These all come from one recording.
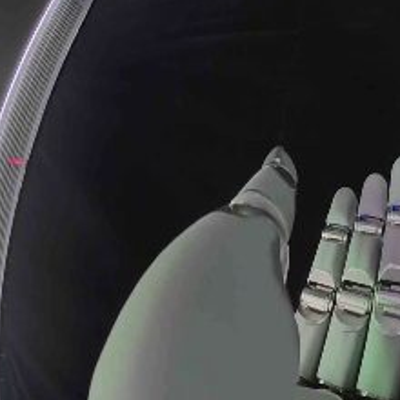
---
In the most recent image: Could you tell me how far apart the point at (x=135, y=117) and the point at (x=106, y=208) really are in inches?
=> 10.9 in
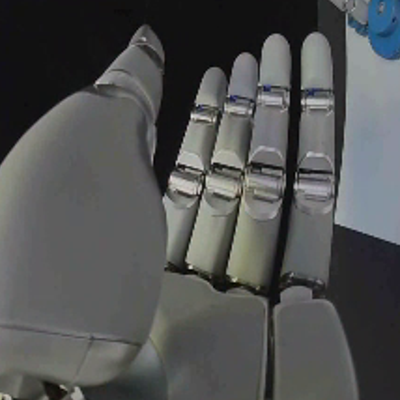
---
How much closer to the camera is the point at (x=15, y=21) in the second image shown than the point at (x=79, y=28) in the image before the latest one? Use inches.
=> 30.8 in
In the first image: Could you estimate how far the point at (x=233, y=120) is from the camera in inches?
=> 29.1 in
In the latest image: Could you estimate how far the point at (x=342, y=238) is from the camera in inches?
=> 9.5 in
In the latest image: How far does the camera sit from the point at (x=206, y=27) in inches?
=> 24.0 in
